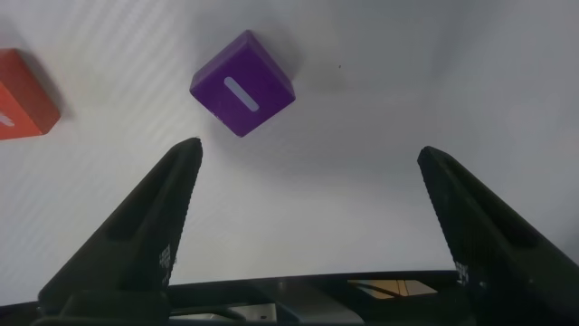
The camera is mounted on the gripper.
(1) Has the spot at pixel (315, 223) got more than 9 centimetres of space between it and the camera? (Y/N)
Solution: Y
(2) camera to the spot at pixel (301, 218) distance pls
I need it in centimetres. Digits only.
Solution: 19.1
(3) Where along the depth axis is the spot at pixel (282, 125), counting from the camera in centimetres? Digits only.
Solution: 14.2
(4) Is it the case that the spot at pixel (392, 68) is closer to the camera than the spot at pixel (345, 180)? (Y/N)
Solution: Y
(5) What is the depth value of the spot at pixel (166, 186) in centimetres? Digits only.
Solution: 9.7
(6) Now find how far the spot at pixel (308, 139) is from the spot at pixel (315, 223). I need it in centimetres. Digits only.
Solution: 7.1
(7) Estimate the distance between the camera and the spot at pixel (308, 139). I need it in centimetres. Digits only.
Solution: 14.9
